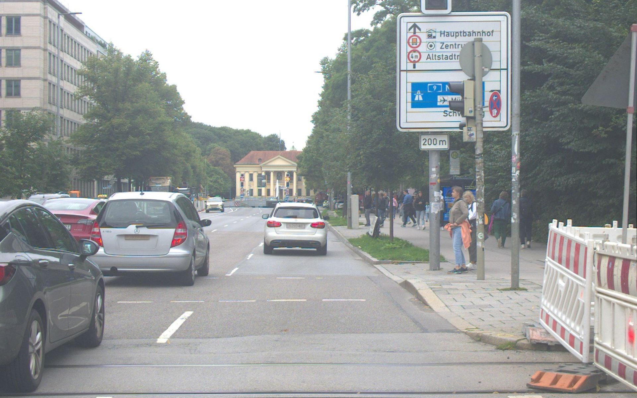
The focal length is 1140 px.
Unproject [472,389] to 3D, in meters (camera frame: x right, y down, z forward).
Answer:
(1.19, 1.47, 8.66)

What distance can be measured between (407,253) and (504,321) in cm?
1746

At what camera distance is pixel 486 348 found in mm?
10896

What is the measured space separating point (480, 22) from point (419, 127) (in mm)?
2457

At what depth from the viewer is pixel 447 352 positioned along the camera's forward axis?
10.7 metres

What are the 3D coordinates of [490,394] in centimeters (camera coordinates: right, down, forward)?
(130, 148, 846)

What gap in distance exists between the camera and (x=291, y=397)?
330 inches

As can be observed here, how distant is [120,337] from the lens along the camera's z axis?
11.8 metres

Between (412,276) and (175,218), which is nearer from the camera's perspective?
(175,218)

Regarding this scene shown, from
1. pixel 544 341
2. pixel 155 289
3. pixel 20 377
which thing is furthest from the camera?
pixel 155 289

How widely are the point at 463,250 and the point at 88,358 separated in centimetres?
1362

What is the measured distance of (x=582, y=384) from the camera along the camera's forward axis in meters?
8.38

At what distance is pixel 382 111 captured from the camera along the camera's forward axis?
34576mm

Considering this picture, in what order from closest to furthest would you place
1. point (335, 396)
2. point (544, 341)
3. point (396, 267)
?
point (335, 396)
point (544, 341)
point (396, 267)

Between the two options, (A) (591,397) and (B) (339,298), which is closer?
(A) (591,397)

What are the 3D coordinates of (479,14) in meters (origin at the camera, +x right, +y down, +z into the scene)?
(3.36, -3.69, 23.38)

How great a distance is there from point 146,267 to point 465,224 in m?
7.43

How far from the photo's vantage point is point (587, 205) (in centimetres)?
3176

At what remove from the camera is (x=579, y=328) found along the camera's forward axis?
926cm

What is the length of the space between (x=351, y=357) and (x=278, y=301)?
17.9 feet

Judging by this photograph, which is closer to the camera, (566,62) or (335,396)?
(335,396)

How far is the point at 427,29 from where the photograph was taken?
921 inches

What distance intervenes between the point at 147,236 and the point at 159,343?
661 cm
